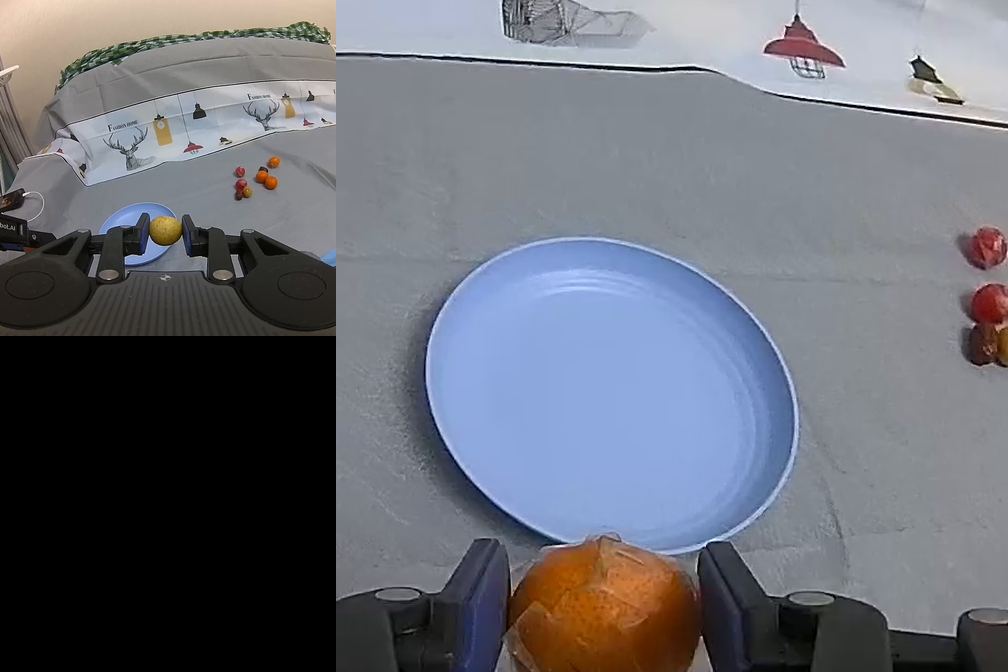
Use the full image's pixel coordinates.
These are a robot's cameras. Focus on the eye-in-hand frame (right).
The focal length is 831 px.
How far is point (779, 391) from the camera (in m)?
0.456
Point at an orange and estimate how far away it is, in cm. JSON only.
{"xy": [604, 646], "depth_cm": 12.0}
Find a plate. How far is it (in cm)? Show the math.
Pixel: (610, 396)
Endpoints: (423, 371), (799, 416)
Apparent size = sqrt((799 - 423)^2 + (416 - 371)^2) = 379 px
Actual size ≈ 20.2 cm
Distance from the camera = focal length * actual size / apparent size = 831 * 20.2 / 379 = 44.3 cm
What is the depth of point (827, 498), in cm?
44.2
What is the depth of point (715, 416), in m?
0.453
